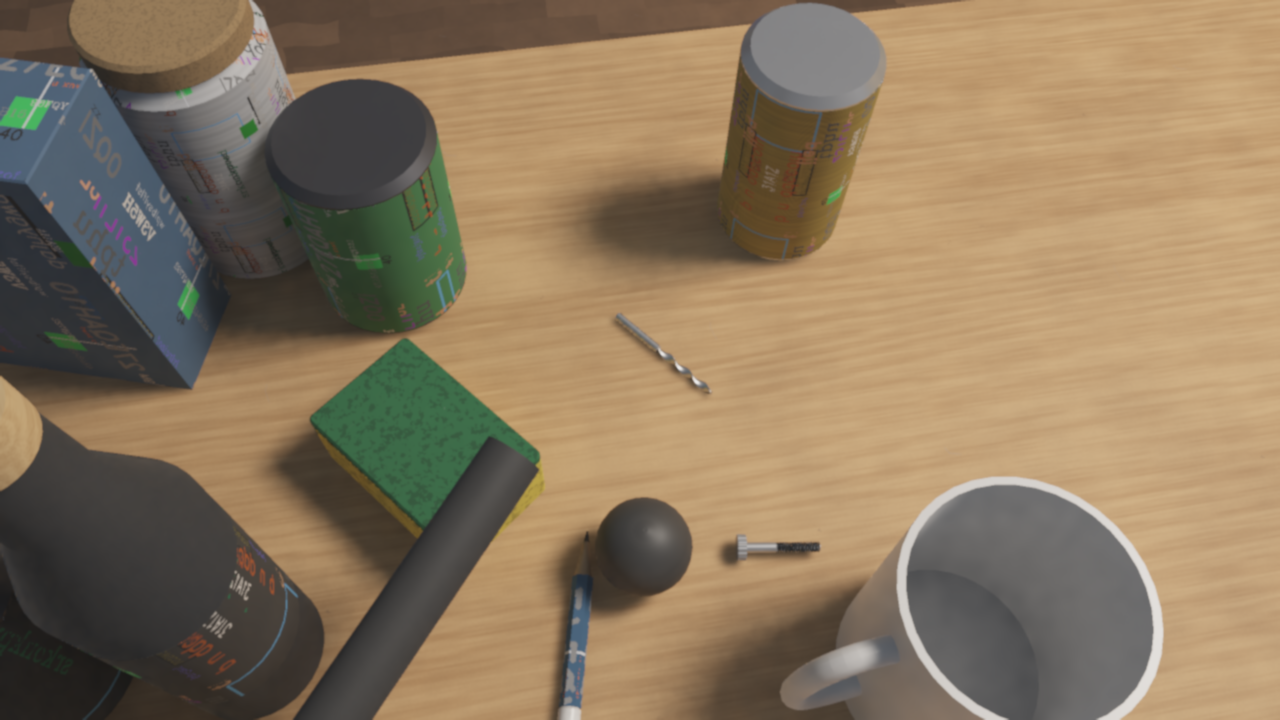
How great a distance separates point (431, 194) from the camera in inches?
17.27

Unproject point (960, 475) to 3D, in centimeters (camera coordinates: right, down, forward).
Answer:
(15.4, 5.6, 47.6)

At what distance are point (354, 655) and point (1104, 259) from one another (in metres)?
0.437

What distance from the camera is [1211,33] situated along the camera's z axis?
2.063 feet

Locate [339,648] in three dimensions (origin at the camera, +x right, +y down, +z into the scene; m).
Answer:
(-0.130, 0.125, 0.429)

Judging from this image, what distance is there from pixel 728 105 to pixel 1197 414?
0.995 ft

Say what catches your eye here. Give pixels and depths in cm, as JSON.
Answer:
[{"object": "sponge", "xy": [413, 434], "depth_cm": 43.5}, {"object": "pencil", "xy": [576, 637], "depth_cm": 42.5}]

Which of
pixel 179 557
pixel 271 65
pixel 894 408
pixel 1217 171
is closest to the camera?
pixel 179 557

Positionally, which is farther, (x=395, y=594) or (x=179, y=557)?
(x=395, y=594)

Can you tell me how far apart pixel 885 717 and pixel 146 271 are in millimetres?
362

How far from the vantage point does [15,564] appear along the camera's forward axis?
10.69 inches

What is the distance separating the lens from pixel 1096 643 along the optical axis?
0.376 m

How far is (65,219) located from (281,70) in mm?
121

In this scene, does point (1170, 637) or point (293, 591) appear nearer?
point (293, 591)

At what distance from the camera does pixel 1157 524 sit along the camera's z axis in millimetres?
467

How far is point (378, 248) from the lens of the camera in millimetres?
440

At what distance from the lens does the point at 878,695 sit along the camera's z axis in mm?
380

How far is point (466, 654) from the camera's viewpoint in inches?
16.91
